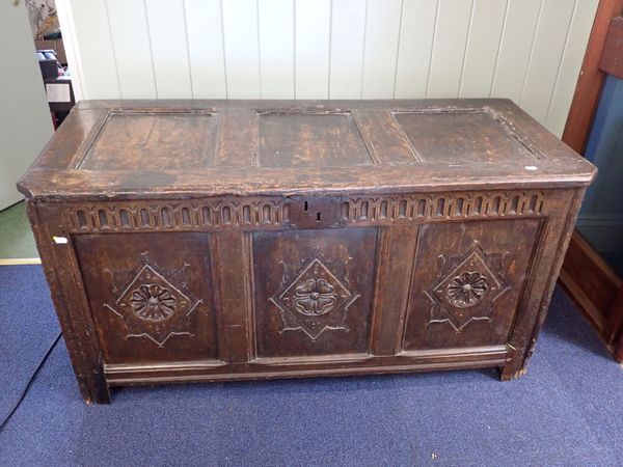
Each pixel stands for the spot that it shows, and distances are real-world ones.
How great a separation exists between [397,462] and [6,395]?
124 centimetres

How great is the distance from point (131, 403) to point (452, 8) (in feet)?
5.52

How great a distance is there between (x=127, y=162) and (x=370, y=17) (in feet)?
3.13

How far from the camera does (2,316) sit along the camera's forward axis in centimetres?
199

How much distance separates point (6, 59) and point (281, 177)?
6.26 feet

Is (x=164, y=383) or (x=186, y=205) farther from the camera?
(x=164, y=383)

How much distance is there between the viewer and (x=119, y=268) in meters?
1.41

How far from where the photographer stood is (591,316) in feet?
6.62

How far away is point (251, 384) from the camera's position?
174 cm

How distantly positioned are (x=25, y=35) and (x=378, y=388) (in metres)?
2.34

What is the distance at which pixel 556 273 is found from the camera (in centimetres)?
155

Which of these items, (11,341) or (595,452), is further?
(11,341)

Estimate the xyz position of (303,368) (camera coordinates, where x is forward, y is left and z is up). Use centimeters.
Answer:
(165, 2, -43)

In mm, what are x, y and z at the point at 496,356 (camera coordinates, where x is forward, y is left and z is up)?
(1703, -604, -401)

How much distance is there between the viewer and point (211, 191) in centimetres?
127

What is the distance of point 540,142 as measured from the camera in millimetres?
1539

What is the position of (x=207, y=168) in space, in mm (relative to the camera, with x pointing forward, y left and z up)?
(1358, 271, 169)

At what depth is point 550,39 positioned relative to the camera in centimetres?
186

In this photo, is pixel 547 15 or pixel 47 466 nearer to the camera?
pixel 47 466

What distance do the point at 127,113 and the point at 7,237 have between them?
1198 mm

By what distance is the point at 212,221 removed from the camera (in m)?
1.34
